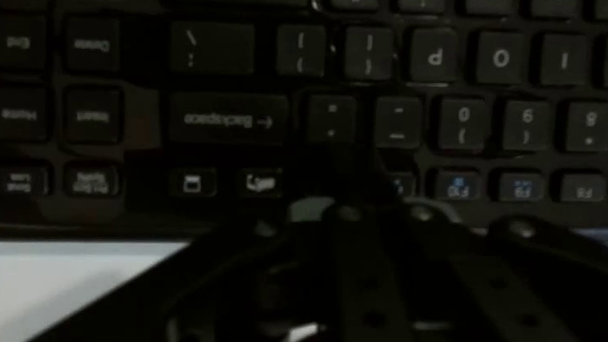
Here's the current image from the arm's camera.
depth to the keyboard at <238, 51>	162 millimetres
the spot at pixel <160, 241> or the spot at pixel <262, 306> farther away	The spot at pixel <160, 241>
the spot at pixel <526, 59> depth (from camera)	181 millimetres
